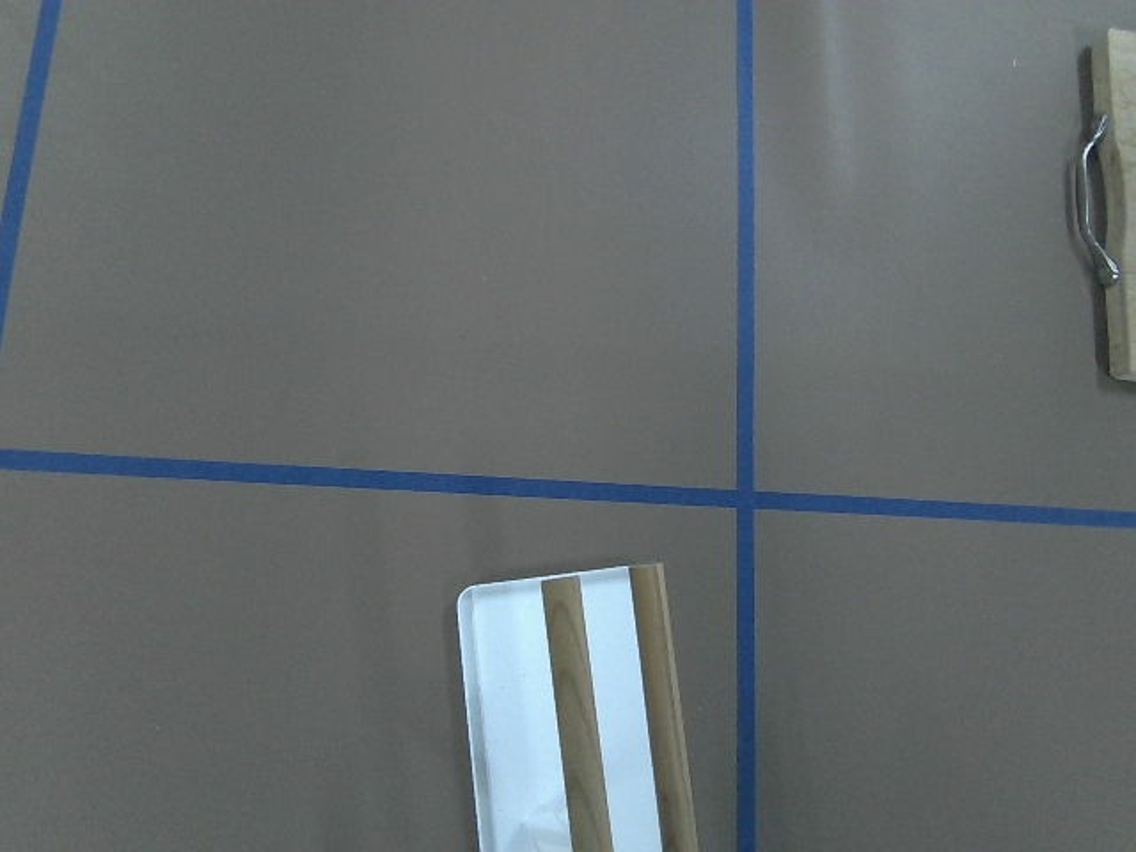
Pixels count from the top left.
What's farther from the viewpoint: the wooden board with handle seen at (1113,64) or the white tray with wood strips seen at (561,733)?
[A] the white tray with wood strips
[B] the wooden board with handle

[B] the wooden board with handle

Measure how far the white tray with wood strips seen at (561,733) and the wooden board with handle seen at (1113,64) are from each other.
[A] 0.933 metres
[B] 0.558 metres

[B] 0.558 metres

